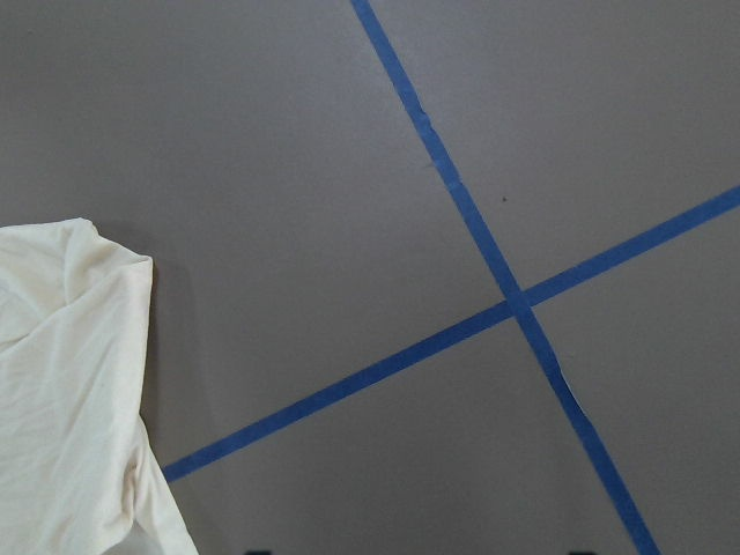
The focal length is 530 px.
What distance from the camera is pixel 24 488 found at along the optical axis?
1.068 feet

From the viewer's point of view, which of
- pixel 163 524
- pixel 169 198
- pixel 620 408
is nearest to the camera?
pixel 620 408

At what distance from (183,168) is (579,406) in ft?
0.914

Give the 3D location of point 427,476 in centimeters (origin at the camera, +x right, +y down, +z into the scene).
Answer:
(3.1, 11.1, 29.5)

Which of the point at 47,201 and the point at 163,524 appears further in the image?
the point at 47,201

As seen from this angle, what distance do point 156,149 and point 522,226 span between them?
23.8cm

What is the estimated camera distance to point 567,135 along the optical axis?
309mm

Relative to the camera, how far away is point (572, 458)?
11.19 inches

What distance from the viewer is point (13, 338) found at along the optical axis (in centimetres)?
34.9

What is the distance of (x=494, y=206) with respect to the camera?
31.0 cm

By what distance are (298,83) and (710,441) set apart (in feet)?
1.021

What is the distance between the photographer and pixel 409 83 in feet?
1.081

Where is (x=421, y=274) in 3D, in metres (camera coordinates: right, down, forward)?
(0.029, -0.001, 0.311)

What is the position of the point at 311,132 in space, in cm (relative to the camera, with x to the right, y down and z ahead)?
(-3.8, -9.0, 33.5)

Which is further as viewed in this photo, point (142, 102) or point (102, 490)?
point (142, 102)

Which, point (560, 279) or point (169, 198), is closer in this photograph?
point (560, 279)

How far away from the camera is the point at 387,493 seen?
0.297 m

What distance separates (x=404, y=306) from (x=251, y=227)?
108 mm

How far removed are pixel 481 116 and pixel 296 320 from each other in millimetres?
165

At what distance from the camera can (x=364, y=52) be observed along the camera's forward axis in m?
0.338

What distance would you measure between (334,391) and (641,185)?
20.9 cm

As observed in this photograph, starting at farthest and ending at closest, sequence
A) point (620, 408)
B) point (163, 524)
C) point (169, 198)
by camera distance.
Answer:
point (169, 198) > point (163, 524) > point (620, 408)

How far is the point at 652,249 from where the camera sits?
0.293m
